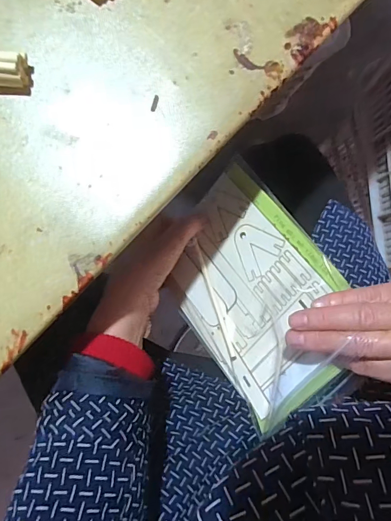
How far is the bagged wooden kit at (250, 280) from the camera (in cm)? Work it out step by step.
Edges: (200, 204), (328, 399)
True span ≈ 21.2 cm
Span in the image = √((328 − 200)² + (399 − 204)²) = 233 px
Focal length ≈ 400 px
Distance = focal length × true span ÷ span in the image = 400 × 21.2 ÷ 233 = 36.4 cm
